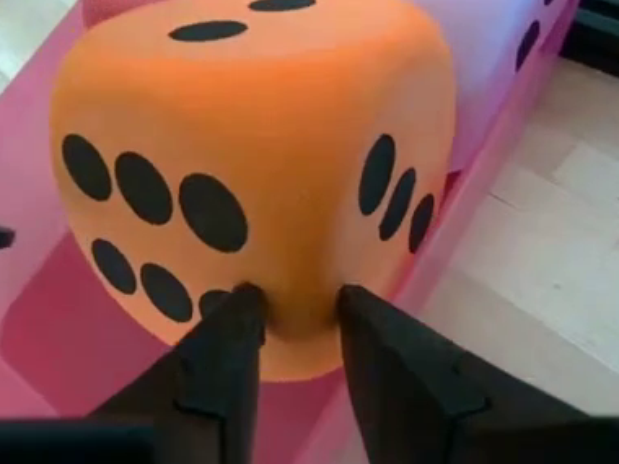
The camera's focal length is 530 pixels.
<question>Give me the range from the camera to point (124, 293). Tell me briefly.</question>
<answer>Close to 129 millimeters.</answer>
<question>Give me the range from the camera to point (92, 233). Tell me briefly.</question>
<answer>Close to 124 millimeters.</answer>
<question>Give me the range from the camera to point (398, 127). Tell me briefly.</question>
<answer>Close to 108 millimeters.</answer>
